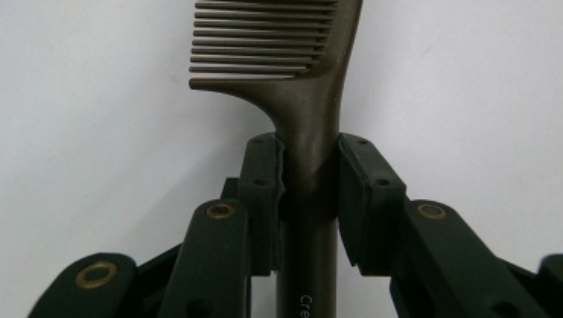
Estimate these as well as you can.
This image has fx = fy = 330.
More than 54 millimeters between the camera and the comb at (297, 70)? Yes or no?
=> yes
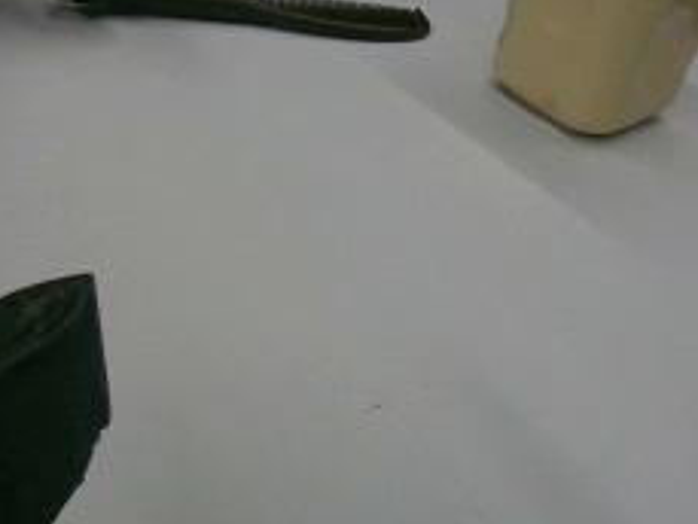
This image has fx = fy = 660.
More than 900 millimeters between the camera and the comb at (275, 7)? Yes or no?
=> no
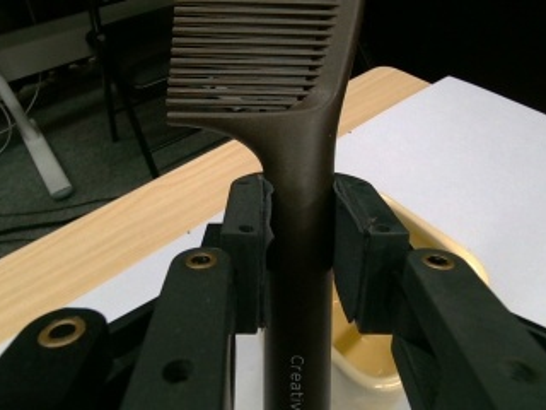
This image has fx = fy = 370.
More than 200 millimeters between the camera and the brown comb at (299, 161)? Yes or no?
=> no
